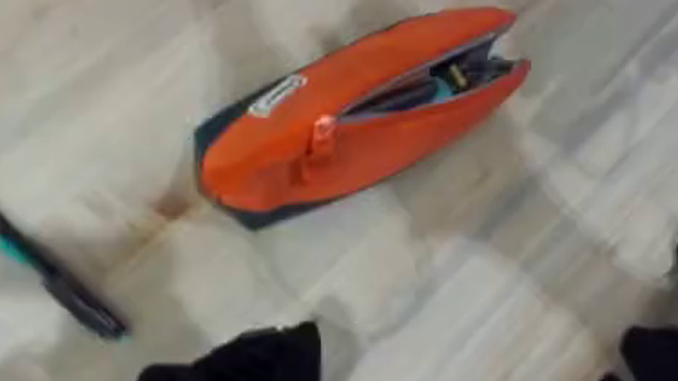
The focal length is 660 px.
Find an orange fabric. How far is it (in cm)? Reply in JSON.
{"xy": [278, 164], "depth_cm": 37.2}
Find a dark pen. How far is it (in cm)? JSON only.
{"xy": [93, 312], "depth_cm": 39.6}
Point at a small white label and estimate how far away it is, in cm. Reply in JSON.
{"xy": [294, 82], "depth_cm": 39.2}
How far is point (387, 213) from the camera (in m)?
0.48
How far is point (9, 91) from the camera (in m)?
0.39
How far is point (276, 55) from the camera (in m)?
0.45
